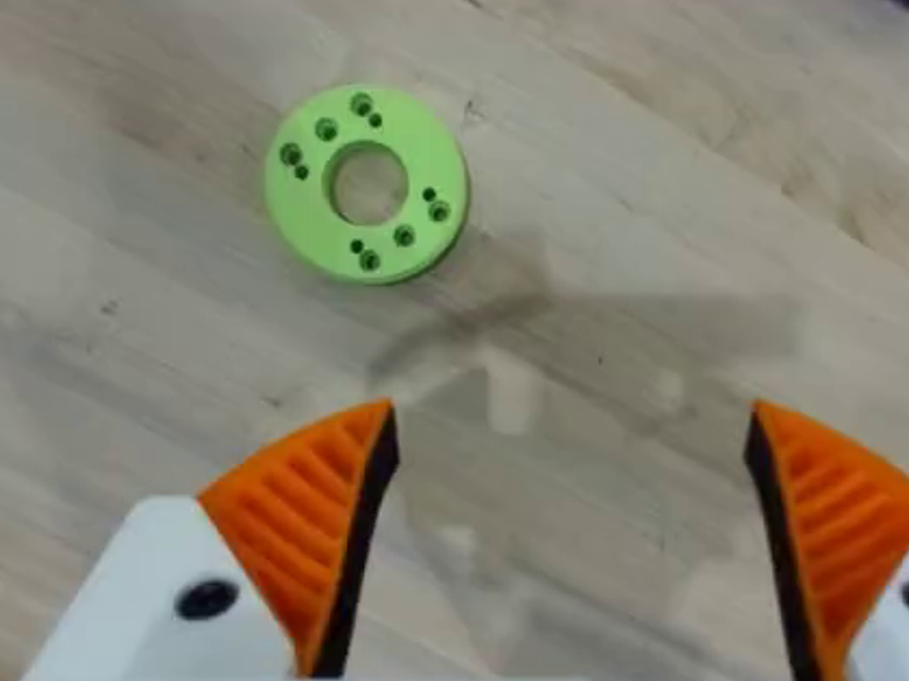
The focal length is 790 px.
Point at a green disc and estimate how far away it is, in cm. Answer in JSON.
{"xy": [356, 116], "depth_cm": 35.1}
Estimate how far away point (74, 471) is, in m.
0.37
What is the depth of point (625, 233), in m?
0.38
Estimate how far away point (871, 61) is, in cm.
38.4
